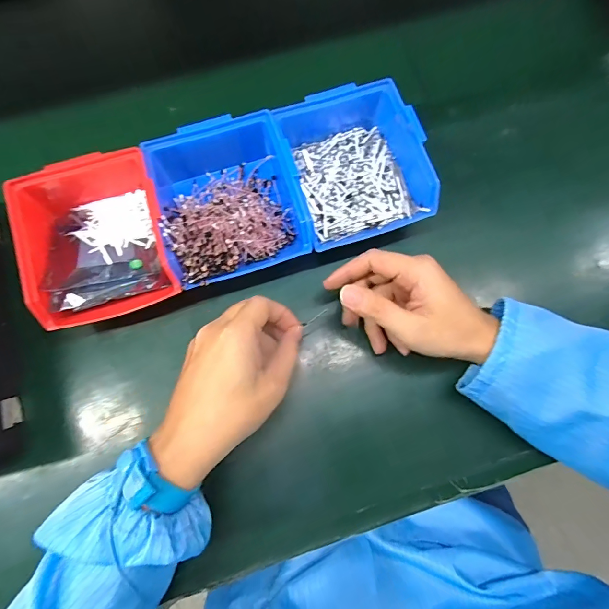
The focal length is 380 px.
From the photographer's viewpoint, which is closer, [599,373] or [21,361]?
[599,373]

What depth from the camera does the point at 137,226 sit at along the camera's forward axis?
360 millimetres

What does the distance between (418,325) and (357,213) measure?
13.6cm

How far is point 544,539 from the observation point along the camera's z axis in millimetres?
659

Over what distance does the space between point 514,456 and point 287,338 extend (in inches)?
9.08

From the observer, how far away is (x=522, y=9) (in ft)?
1.937

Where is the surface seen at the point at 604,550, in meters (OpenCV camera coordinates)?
(0.473, 0.388, 0.601)

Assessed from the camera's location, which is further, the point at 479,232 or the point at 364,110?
the point at 479,232

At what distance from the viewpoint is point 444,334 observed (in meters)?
0.303

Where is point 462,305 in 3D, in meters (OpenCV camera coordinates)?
(0.127, 0.001, 0.309)

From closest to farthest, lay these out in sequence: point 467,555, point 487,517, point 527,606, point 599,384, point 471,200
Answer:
point 599,384 → point 527,606 → point 467,555 → point 487,517 → point 471,200

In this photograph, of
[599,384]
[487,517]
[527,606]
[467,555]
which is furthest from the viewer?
[487,517]

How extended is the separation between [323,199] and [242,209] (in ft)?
0.270

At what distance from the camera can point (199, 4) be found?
1016 millimetres

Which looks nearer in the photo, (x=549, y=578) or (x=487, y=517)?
(x=549, y=578)

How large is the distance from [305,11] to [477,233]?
0.693 meters

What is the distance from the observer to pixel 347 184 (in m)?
0.384

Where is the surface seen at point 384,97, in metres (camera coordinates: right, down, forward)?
(0.077, -0.201, 0.370)

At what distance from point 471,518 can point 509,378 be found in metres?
0.226

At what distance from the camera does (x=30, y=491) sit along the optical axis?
1.090 ft

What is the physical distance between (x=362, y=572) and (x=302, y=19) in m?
1.134

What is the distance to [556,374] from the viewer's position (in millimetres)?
300

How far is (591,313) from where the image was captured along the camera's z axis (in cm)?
70.7
